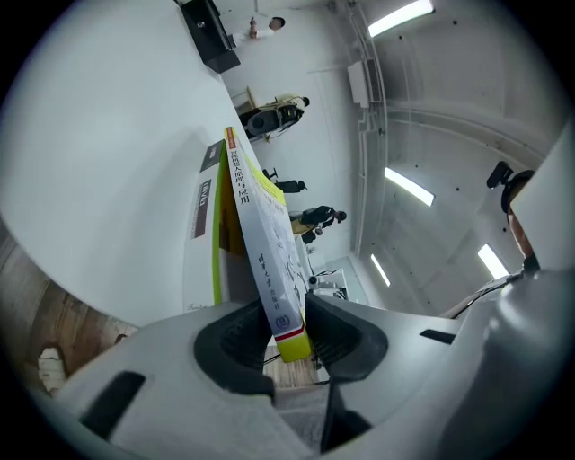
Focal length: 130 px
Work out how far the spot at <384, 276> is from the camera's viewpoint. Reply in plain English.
The camera sees the spot at <384, 276> at a depth of 11.3 feet.
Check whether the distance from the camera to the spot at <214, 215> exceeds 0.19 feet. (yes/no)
yes
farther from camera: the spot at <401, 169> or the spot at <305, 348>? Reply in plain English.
Out of the spot at <401, 169> and the spot at <305, 348>, the one further from the camera is the spot at <401, 169>.
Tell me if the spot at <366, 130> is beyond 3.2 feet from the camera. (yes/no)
yes
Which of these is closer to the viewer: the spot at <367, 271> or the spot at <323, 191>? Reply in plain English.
For the spot at <367, 271> versus the spot at <323, 191>, closer to the camera is the spot at <323, 191>.
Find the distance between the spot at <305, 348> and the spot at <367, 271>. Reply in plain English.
The spot at <305, 348> and the spot at <367, 271> sit about 19.4 feet from each other.
